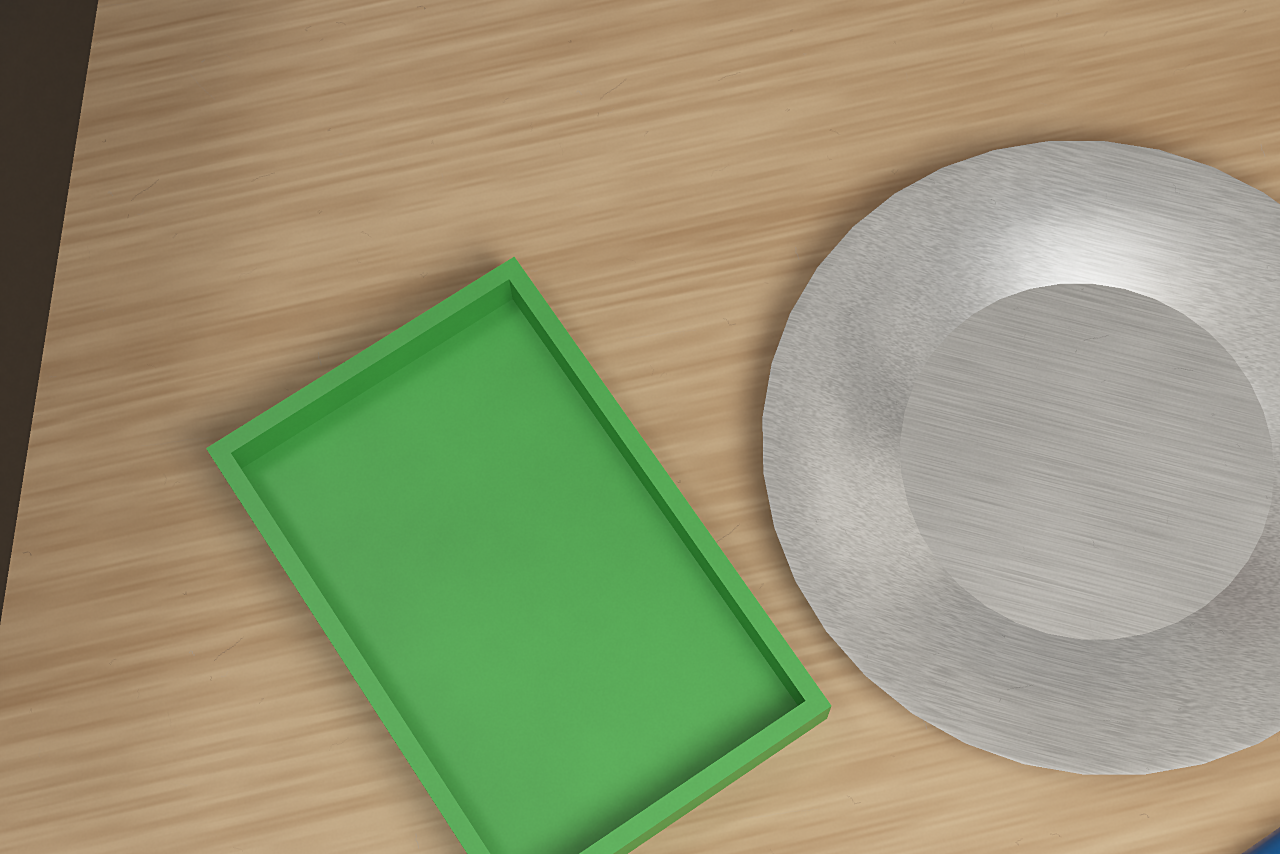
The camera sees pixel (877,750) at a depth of 0.729 metres.
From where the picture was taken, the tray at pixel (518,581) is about 0.744 metres away.
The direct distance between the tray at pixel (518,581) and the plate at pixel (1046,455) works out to 0.174 metres.
